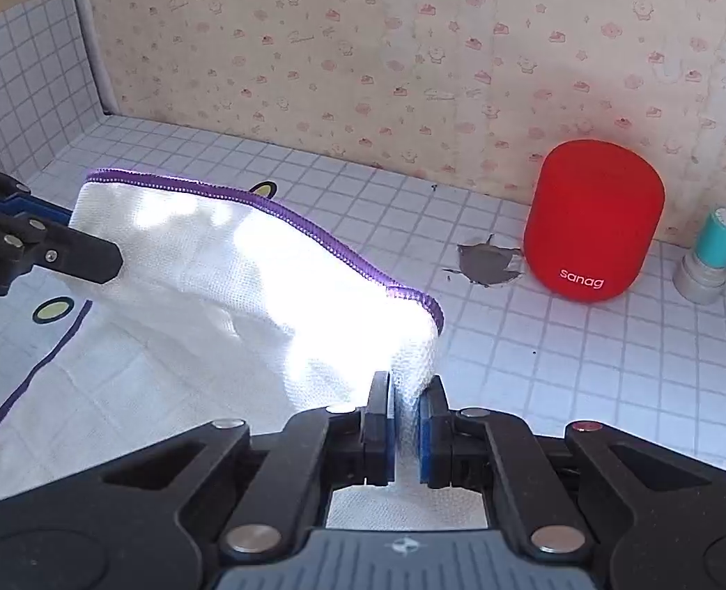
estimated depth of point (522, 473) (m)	0.072
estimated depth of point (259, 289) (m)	0.175
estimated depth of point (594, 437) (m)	0.083
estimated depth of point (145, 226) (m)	0.205
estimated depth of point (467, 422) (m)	0.098
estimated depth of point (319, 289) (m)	0.167
